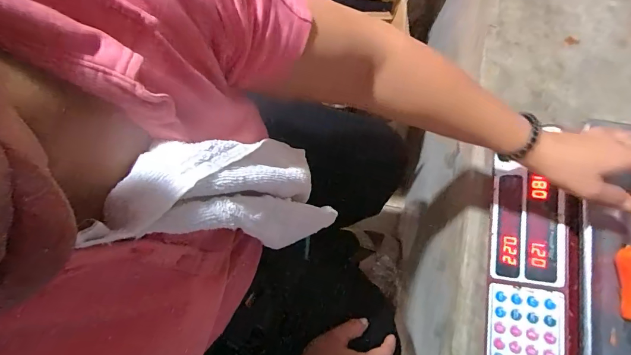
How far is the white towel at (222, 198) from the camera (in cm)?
27.2
